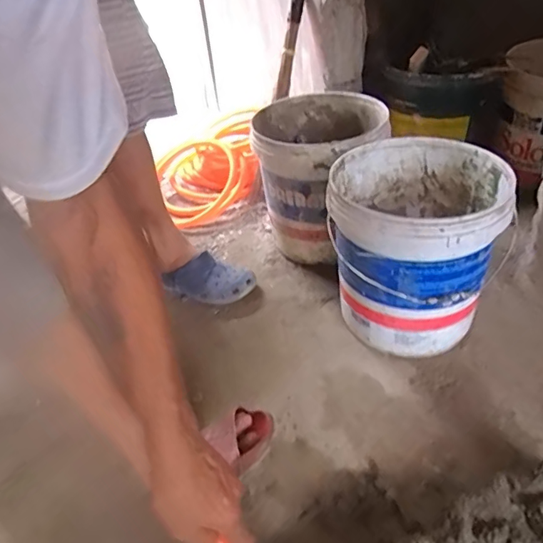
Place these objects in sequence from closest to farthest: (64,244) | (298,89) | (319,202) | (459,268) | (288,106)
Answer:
(64,244) → (459,268) → (319,202) → (288,106) → (298,89)

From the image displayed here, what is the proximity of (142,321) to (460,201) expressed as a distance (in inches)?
30.60

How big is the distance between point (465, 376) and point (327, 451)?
11.83 inches

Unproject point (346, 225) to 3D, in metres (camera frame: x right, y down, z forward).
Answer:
(0.128, -0.078, 0.822)

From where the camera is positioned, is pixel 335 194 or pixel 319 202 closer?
pixel 335 194

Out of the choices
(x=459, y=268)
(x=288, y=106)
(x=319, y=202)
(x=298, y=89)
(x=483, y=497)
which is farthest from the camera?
(x=298, y=89)

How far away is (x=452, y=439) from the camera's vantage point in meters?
0.787

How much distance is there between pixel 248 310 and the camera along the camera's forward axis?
110.8 centimetres

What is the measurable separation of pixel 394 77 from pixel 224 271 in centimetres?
72.1

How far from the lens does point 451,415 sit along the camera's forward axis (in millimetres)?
824

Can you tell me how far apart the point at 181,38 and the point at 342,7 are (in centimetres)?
102.5

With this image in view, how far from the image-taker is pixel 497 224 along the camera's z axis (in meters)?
0.736

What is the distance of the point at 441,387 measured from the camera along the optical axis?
2.854 feet

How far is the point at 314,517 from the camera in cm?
70.4

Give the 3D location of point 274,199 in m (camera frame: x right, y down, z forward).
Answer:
(0.008, -0.167, 1.133)

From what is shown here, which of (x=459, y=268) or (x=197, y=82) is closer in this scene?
(x=459, y=268)

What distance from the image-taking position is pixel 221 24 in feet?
5.992

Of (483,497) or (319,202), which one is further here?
(319,202)

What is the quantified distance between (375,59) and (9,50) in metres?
1.301

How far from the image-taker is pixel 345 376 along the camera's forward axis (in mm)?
915

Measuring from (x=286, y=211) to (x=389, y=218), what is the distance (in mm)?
404

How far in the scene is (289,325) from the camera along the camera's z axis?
1042mm

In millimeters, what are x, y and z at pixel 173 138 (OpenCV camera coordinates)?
(-465, -631, 2305)
